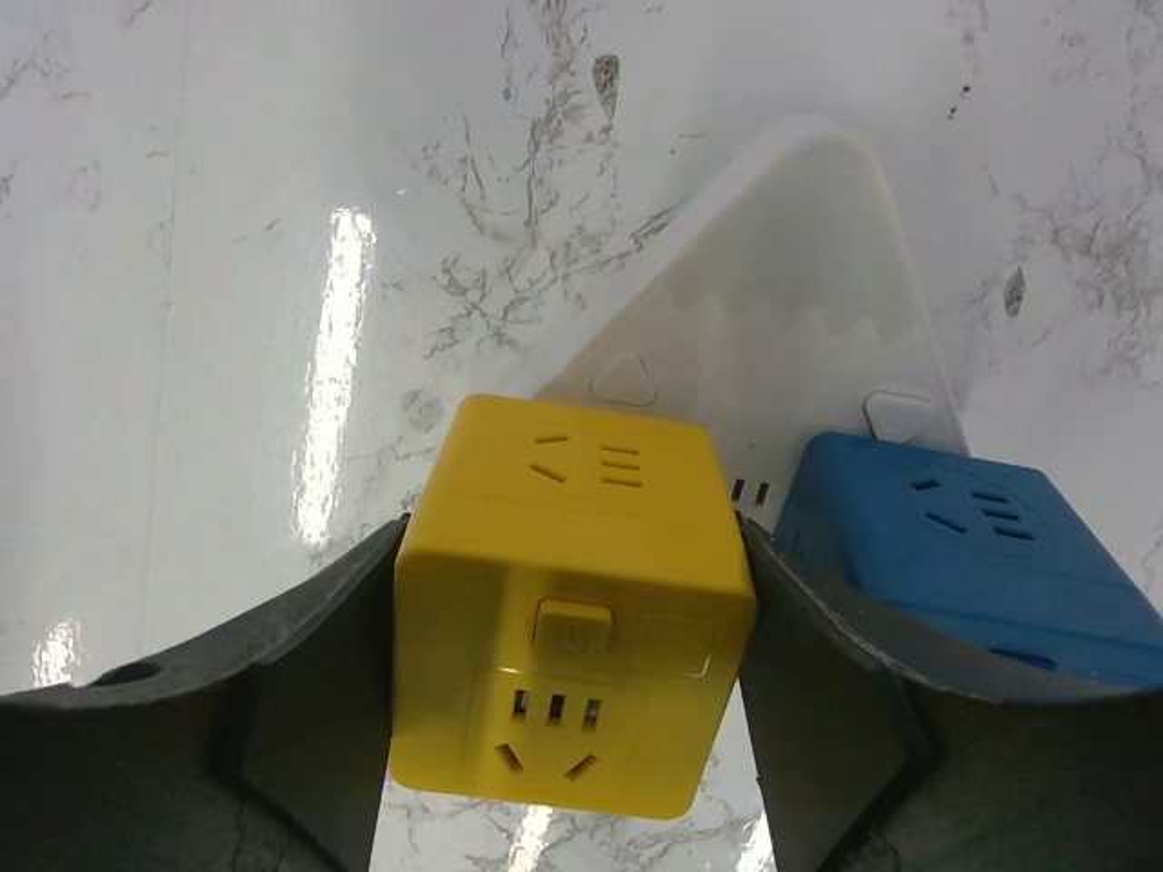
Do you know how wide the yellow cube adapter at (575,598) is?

About 58 mm.

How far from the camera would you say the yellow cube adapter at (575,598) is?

About 115 mm.

